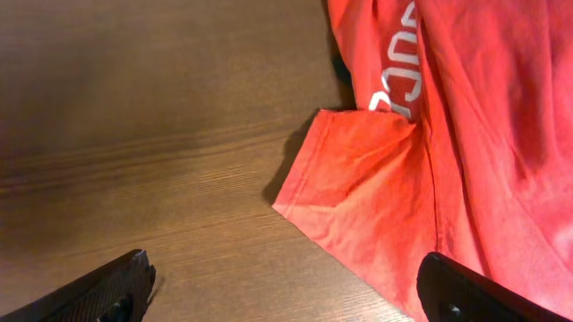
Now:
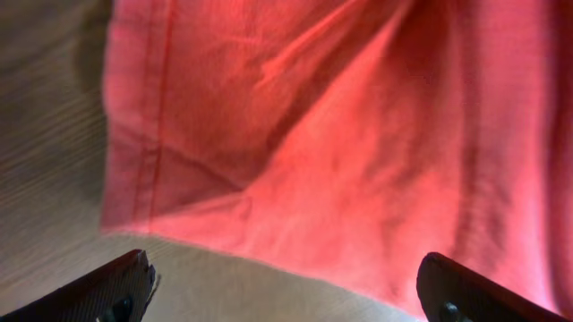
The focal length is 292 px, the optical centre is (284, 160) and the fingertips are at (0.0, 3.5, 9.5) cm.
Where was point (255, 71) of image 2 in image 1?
[350, 160]
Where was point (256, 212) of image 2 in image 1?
[336, 222]
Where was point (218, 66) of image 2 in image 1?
[337, 156]
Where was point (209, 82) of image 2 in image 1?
[332, 160]
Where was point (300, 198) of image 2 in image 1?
[358, 222]
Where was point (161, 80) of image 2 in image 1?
[317, 154]
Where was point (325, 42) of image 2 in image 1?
[380, 155]
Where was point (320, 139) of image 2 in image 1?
[371, 194]
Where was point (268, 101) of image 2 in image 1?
[353, 172]
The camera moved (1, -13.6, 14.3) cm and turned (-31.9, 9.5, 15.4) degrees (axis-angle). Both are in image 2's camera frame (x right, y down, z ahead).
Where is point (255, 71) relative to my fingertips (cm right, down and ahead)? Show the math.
Same point in image 1: (350, 160)
Lens distortion: small
Corrected for the turn = (350, 160) rotated by (31.9, -9.5, -15.4) degrees = (280, -33)
Parallax in y = -33 − 71 = -104 px
Pixels from centre = -33 − 160 = -193 px
Depth = (focal length × move down − pixels from centre × move ahead) ÷ parallax = (292 × (-13.6) − (-193) × 14.3) ÷ (-104) = (-3971.2 − (-2759.9)) ÷ (-104) = -1211.3 ÷ (-104) = 11.6 cm
Right of the camera = (x − centre x) × depth ÷ focal length = (255 − 284) × 11.6 ÷ 292 = -1.2 cm
Down from the camera = (y − centre y) × depth ÷ focal length = (71 − 160) × 11.6 ÷ 292 = -3.5 cm
From the fingertips = (right, down, depth) − fingertips = (-1.2, -3.5, 11.6) − (0.0, 3.5, 9.5) = (-1.2, -7.0, 2.1) cm
Is that point where the fingertips would close? no
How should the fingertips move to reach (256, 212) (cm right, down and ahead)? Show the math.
Same point in image 1: (336, 222)
Lens distortion: small
Corrected for the turn = (336, 222) rotated by (31.9, -9.5, -15.4) degrees = (280, 46)
Parallax in y = 46 − 212 = -166 px
Pixels from centre = 46 − 160 = -114 px
Depth = (focal length × move down − pixels from centre × move ahead) ÷ parallax = (292 × (-13.6) − (-114) × 14.3) ÷ (-166) = (-3971.2 − (-1630.2)) ÷ (-166) = -2341 ÷ (-166) = 14.1 cm
Right of the camera = (x − centre x) × depth ÷ focal length = (256 − 284) × 14.1 ÷ 292 = -1.4 cm
Down from the camera = (y − centre y) × depth ÷ focal length = (212 − 160) × 14.1 ÷ 292 = 2.5 cm
From the fingertips = (right, down, depth) − fingertips = (-1.4, 2.5, 14.1) − (0.0, 3.5, 9.5) = (-1.4, -1.0, 4.6) cm
Is that point where the fingertips would close? no
